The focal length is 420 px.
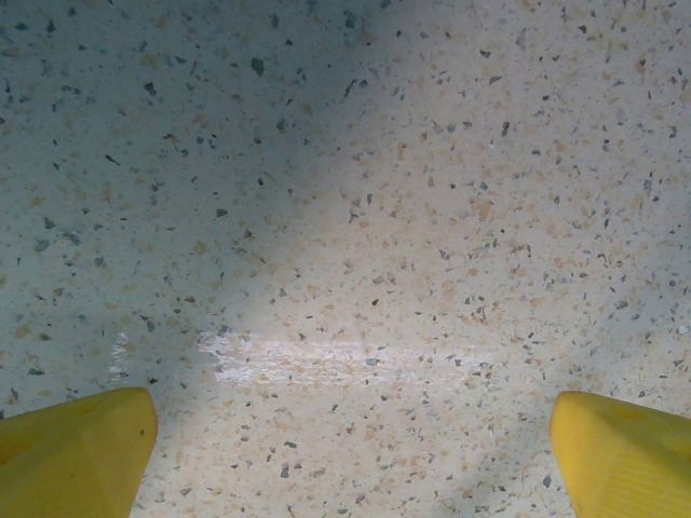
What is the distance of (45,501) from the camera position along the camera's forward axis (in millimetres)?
63

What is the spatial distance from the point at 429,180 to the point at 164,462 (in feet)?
0.392

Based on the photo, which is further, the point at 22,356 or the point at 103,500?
the point at 22,356

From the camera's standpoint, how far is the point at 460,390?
0.143m

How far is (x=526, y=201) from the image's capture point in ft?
0.430

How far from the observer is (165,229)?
0.115 metres

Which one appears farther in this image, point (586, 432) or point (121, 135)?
point (121, 135)

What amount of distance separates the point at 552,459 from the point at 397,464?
0.061 metres

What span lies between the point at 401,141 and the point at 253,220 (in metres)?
0.048

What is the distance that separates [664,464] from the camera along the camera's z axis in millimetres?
61

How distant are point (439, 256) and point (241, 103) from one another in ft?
0.238

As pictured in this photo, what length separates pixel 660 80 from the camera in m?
0.130

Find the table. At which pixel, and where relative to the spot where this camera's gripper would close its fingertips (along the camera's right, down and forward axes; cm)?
(432, 162), offset (2.4, -6.2, 3.0)

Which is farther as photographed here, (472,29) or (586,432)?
(472,29)

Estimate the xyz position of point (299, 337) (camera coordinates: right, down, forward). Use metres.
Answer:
(-0.014, 0.024, 0.129)

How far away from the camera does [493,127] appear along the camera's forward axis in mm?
124

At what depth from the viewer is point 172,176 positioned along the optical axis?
112mm

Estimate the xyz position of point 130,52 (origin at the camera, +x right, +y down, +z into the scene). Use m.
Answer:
(-0.054, -0.051, 0.104)
